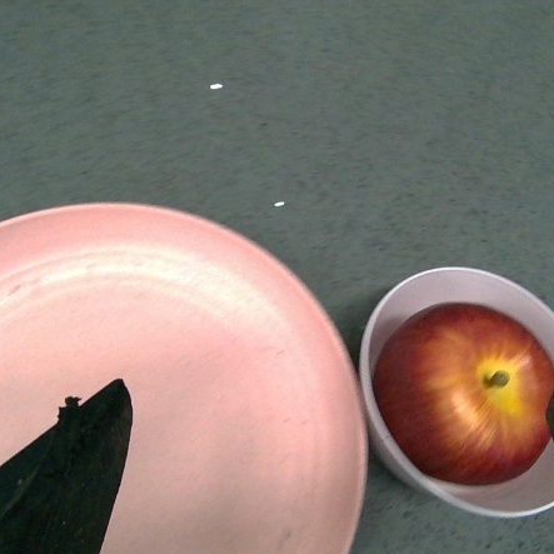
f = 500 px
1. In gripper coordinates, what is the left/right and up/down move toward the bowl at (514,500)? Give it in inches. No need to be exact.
In the gripper's own frame, pointing the fingers straight at the bowl at (514,500) calls for a shift of 3in to the right and 4in down.
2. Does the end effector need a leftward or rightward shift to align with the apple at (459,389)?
Right, no doubt.
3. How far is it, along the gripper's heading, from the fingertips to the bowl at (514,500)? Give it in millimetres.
Around 64mm forward.
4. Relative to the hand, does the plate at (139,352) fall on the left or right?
Hmm, left.
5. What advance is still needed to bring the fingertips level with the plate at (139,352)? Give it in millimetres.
120mm forward.
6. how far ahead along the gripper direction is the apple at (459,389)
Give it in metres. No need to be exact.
Around 0.08m forward.
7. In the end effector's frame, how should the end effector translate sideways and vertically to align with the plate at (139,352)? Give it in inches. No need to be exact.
Move the gripper 3in to the left and 3in down.
